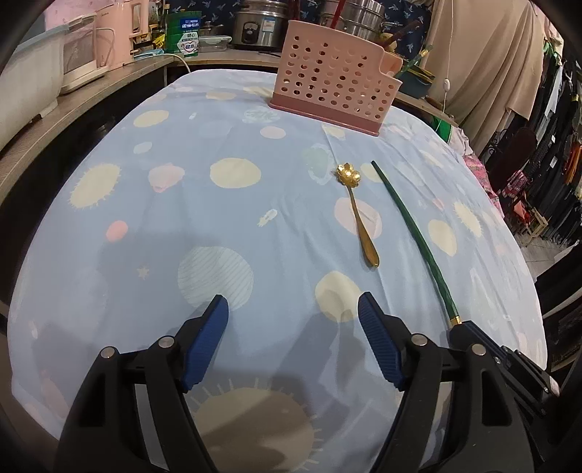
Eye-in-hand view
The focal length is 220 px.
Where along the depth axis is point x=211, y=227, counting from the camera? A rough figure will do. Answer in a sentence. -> The range from the camera to point x=211, y=227 is 0.15 meters.
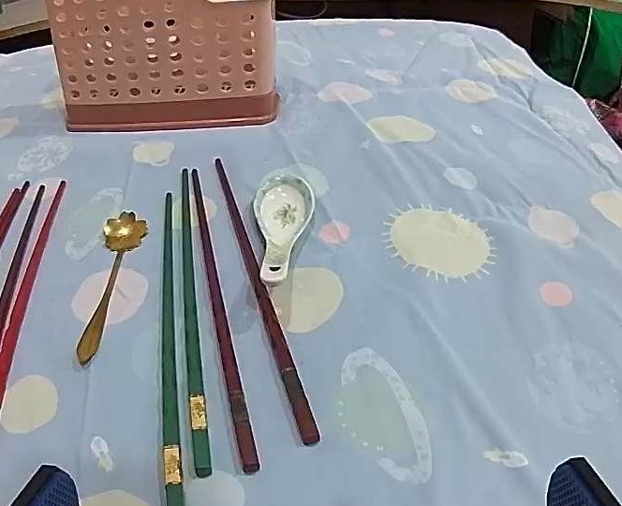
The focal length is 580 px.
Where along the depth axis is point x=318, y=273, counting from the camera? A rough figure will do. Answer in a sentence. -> The range from the camera to point x=318, y=273 is 0.32 meters.
